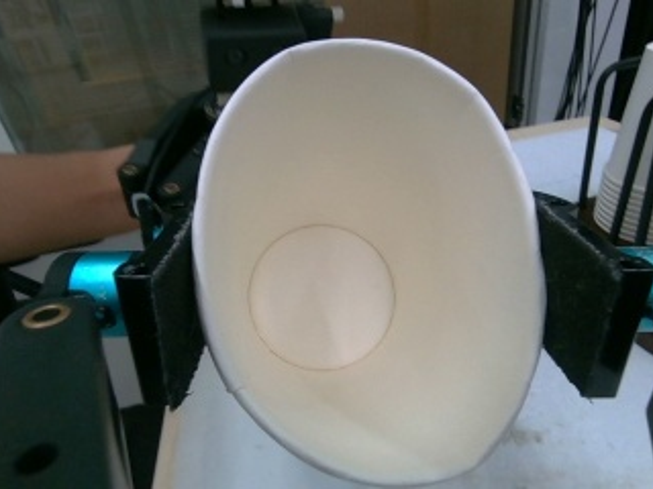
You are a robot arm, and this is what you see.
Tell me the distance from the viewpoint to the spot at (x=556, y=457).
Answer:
Somewhere near 21 centimeters.
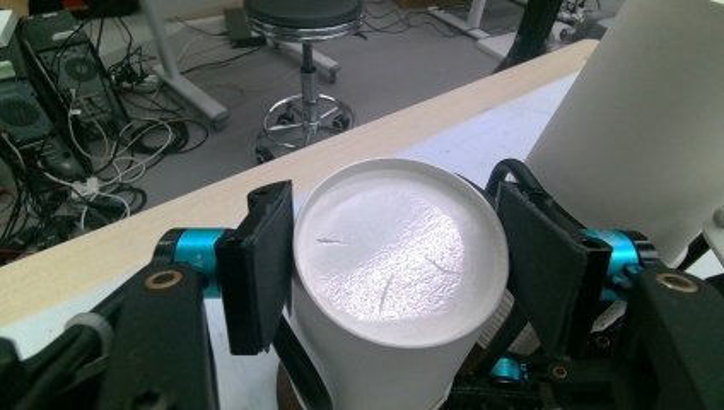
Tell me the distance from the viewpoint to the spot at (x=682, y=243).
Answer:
Somewhere near 13 centimeters.
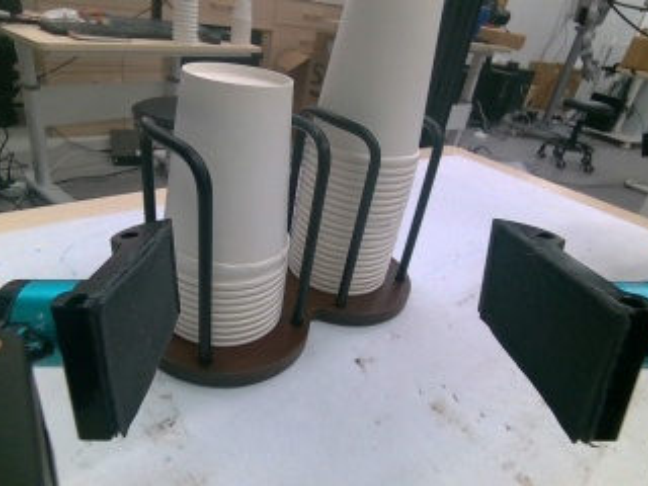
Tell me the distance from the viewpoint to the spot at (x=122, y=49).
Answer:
Somewhere near 121 centimeters.
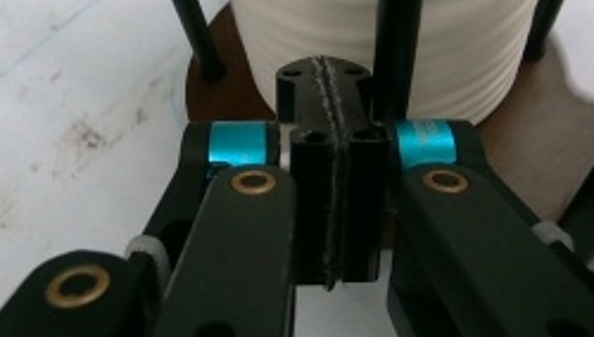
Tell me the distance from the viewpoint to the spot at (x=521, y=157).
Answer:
Somewhere near 14 centimeters.
